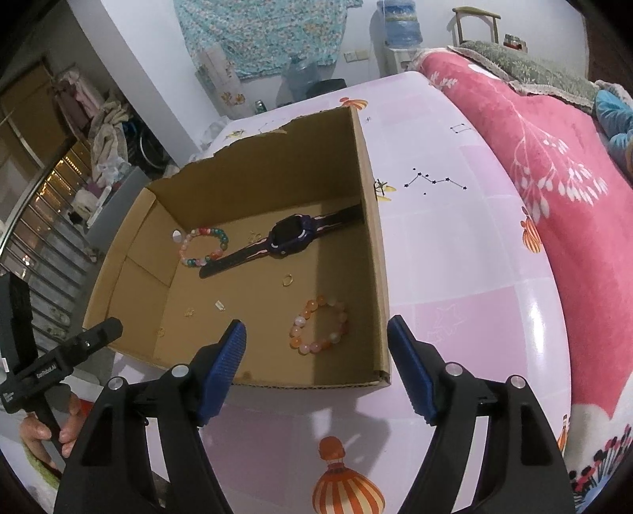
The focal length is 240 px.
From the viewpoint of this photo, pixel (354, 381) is 7.0 inches away.
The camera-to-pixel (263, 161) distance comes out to 9.8 inches.
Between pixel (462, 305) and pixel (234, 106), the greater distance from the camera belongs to pixel (234, 106).
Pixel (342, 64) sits 55.1 inches from the camera.
